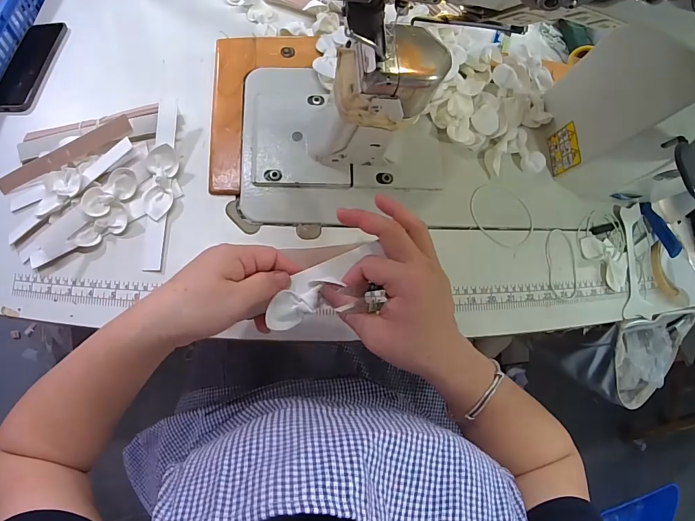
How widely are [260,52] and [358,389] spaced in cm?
38.4

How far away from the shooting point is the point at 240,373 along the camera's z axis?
50.8 cm

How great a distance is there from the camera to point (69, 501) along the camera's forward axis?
0.212m

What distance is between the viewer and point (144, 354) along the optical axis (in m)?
0.267

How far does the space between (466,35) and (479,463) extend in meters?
0.463

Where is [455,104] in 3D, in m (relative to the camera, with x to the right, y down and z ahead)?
(0.124, -0.163, 0.428)

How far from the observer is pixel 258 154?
16.06 inches

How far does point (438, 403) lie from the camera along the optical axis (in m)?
0.357

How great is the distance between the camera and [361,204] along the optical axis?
1.411ft

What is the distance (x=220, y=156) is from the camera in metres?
0.410

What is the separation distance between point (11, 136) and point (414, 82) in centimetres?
47.6

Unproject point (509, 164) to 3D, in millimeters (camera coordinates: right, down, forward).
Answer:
(193, -104, 459)

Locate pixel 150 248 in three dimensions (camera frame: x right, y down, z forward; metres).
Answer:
(-0.193, -0.010, 0.384)

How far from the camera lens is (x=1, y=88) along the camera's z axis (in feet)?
1.276

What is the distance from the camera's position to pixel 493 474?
26.3 cm

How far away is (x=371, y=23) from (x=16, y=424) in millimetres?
388
